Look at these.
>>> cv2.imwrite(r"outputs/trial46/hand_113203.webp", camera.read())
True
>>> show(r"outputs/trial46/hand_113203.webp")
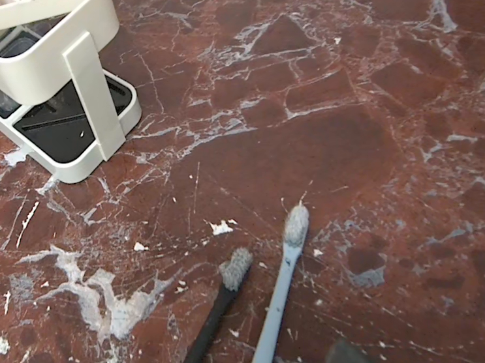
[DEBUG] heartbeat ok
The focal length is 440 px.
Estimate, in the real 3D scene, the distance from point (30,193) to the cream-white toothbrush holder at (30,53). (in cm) Around 12 centimeters
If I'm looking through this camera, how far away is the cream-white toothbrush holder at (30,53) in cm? Around 20 centimeters
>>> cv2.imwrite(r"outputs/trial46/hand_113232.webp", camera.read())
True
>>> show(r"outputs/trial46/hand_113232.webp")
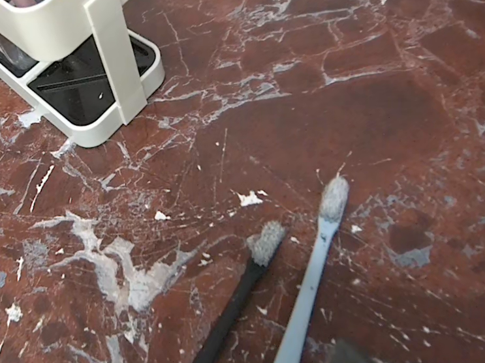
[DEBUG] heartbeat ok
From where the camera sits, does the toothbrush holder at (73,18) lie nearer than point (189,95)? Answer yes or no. Yes
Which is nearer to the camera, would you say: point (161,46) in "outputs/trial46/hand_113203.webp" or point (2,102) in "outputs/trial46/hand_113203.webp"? Point (2,102) in "outputs/trial46/hand_113203.webp"
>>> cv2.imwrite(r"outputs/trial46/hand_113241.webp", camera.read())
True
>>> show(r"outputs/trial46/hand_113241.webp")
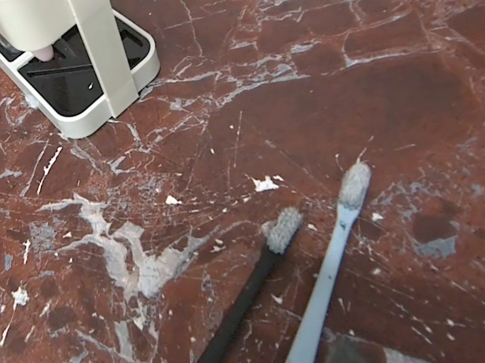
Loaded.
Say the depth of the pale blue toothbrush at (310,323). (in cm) Around 22 centimeters
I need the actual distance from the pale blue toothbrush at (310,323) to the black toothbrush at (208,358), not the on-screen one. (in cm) Around 5 centimeters
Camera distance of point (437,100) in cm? Around 28 centimeters
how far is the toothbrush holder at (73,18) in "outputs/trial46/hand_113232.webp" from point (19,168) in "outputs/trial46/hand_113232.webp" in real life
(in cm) Around 12 centimeters
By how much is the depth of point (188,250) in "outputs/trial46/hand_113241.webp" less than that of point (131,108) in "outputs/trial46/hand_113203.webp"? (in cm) 6 centimeters
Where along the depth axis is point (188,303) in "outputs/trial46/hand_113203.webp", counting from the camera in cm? Around 26 centimeters
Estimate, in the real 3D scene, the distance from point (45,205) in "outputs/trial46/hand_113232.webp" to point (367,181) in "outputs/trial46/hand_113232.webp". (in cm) Around 18 centimeters
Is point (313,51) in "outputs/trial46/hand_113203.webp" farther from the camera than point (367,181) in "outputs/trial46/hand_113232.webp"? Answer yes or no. Yes
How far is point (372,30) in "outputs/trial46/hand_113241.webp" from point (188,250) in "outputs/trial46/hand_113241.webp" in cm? Around 17 centimeters
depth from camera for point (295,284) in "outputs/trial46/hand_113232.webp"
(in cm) Around 24 centimeters
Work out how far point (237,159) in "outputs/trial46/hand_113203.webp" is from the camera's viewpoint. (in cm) Around 30 centimeters
